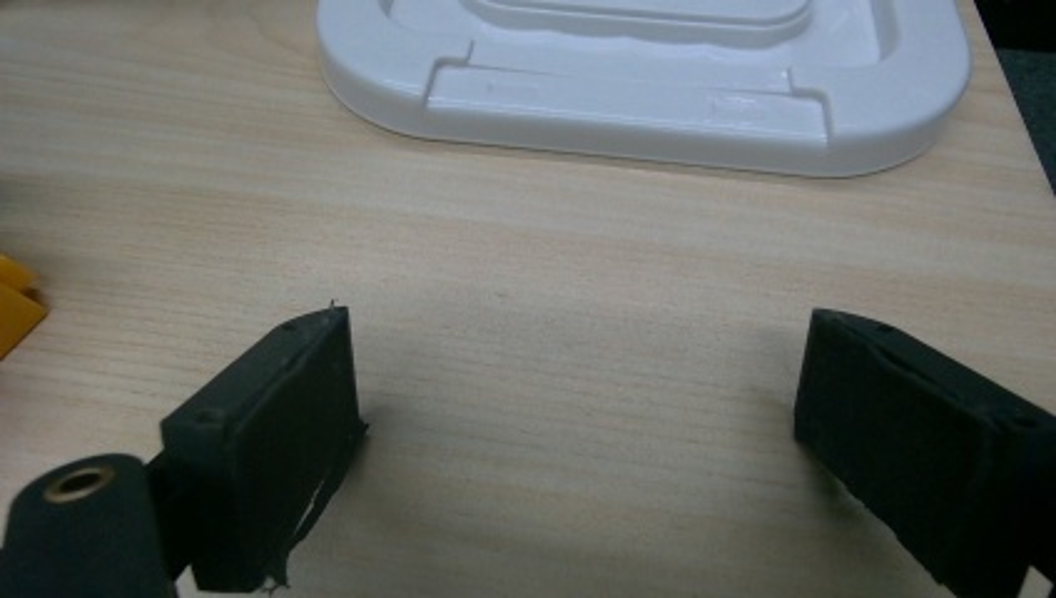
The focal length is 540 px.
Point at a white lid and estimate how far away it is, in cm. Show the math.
Pixel: (648, 66)
Opposite edges: (332, 88), (965, 88)
Size in the image = 965 - 332 = 633 px
Physical size ≈ 15.1 cm
Depth = focal length * physical size / size in the image = 540 * 15.1 / 633 = 12.9 cm
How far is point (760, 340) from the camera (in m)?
0.108
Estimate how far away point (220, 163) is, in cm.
13.2
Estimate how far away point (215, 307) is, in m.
0.112
